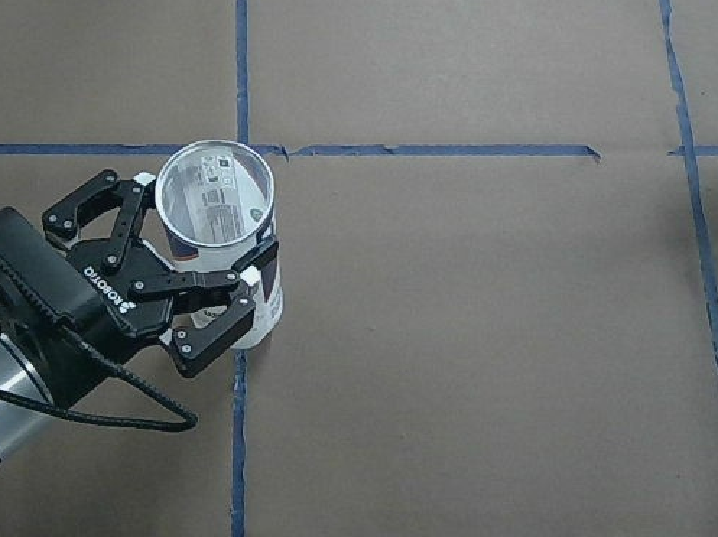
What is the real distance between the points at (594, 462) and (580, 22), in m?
0.411
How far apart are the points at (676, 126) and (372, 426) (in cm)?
39.3
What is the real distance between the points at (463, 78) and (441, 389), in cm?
29.6
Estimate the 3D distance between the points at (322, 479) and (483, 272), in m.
0.224
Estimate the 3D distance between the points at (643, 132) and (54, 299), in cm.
60.3
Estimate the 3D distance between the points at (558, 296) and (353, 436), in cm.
21.4
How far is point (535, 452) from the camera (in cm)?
80.3
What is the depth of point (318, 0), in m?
0.954
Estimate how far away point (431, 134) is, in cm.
90.2
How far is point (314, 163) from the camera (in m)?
0.894
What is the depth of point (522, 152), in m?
0.898
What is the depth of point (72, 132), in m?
0.901
